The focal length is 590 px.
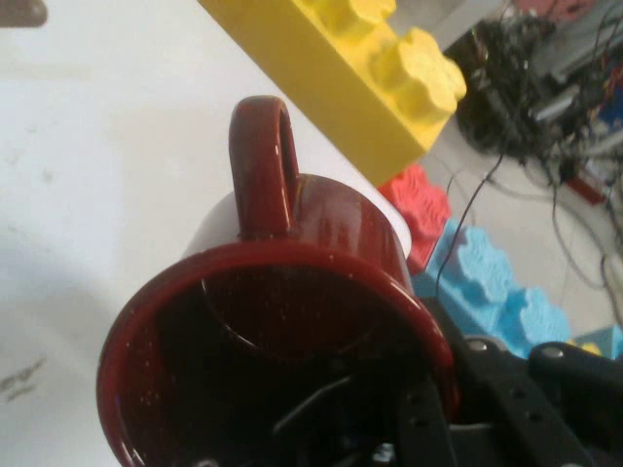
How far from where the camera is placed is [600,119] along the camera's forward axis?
7.143 ft

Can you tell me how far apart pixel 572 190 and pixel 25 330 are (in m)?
2.38

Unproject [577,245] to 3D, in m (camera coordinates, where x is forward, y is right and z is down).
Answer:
(2.189, 0.978, 0.048)

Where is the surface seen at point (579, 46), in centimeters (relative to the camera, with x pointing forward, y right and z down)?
(192.4, 86.5, -60.5)

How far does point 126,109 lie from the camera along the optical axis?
15.66 inches

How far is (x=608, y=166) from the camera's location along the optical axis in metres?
2.31

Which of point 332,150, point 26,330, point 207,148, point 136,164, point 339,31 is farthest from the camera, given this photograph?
point 339,31

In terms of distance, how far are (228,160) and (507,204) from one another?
1713 mm

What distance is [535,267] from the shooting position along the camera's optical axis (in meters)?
1.93

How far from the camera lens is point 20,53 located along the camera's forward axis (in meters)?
0.37

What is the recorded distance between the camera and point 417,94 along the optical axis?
0.78 meters

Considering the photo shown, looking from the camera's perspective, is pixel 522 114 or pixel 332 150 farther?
pixel 522 114

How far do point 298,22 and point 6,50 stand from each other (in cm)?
46.5

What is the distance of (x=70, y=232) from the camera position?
1.108 ft

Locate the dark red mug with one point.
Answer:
[281,360]

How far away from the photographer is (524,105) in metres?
1.98

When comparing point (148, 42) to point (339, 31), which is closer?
point (148, 42)

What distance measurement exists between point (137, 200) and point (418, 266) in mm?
587
